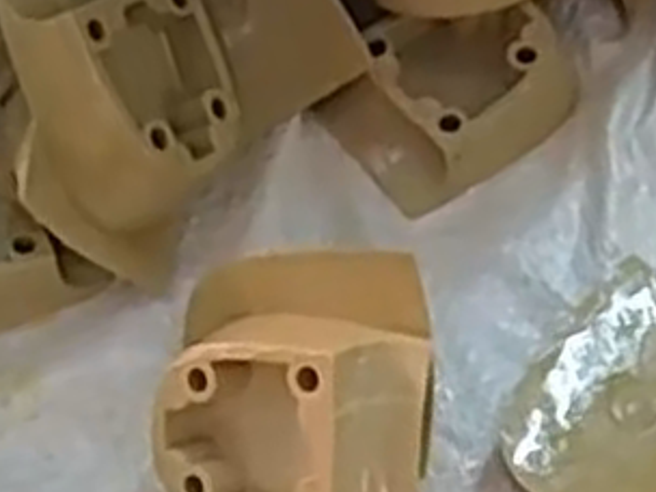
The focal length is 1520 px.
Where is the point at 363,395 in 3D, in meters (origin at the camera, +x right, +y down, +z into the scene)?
(0.006, 0.026, 0.260)

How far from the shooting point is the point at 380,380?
260 mm

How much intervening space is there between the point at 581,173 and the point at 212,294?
0.089 meters

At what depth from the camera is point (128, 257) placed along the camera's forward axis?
30.8cm

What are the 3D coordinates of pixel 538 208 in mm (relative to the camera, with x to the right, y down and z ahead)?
(45, -8, 327)

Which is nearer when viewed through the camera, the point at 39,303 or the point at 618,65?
the point at 39,303

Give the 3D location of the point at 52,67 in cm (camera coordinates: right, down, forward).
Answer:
(-5.2, -3.4, 28.7)

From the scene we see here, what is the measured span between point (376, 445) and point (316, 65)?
9.9cm

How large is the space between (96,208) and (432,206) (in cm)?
7.3

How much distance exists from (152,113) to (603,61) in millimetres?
107

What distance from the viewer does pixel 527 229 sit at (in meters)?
0.324

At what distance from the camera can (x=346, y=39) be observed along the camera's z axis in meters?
0.324

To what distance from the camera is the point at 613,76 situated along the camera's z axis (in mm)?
345

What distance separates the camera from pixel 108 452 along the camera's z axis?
29.8 cm

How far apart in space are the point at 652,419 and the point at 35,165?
12.6 cm

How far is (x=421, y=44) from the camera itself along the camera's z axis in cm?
34.0

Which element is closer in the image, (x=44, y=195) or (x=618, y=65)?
(x=44, y=195)

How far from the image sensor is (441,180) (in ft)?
1.056

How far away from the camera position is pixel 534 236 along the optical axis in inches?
12.73

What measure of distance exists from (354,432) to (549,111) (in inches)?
4.13

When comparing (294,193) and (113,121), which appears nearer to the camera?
(113,121)
